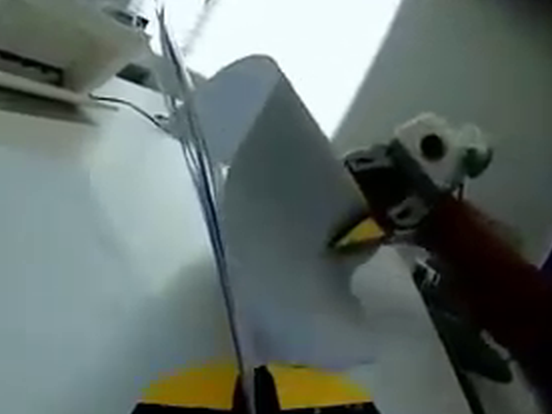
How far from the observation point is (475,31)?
2326 millimetres

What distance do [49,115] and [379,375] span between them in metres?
0.464

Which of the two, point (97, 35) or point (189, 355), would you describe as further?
point (97, 35)

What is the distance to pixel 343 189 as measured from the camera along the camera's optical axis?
0.310m

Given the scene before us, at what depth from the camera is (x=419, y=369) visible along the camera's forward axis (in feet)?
1.070

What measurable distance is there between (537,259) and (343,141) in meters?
1.522

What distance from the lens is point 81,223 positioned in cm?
26.3

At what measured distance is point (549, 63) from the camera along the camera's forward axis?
87.96 inches

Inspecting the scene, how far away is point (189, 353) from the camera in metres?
0.199

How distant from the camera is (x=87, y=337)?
16.6cm

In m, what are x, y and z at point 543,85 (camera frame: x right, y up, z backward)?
(1.755, 0.739, -2.260)

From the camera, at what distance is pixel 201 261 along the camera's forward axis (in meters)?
0.320

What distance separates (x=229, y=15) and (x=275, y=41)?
381 millimetres

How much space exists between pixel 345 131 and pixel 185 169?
81.22 inches

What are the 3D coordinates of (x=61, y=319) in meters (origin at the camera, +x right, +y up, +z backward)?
(-0.094, -0.052, -0.166)

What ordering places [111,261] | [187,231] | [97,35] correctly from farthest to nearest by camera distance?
[97,35] > [187,231] > [111,261]

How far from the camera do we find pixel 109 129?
1.883 ft

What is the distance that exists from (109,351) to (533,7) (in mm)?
3062

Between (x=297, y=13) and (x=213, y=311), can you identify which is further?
(x=297, y=13)

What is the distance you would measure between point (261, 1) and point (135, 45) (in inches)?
90.72

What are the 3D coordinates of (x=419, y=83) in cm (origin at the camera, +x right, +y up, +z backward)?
(89.7, 74.9, -243.2)

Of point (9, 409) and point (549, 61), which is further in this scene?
point (549, 61)

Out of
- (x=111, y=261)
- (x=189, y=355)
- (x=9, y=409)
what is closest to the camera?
(x=9, y=409)
